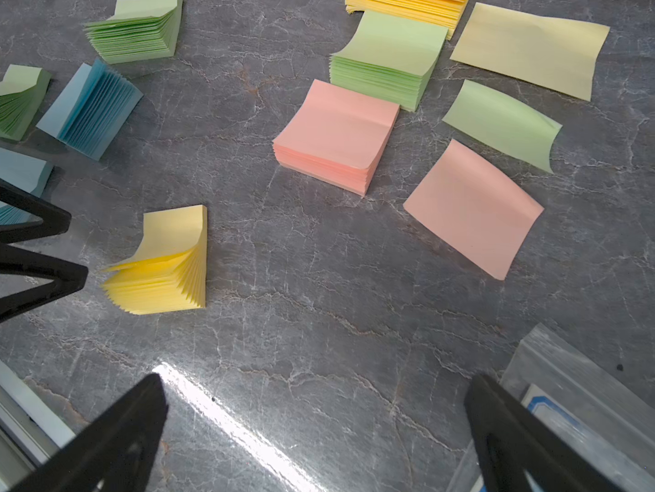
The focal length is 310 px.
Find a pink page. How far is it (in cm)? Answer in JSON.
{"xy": [471, 206], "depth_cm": 22.0}
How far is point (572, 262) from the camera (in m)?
0.20
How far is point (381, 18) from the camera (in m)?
0.28
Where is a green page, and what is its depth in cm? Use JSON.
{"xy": [493, 117], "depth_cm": 24.0}
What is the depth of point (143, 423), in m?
0.09
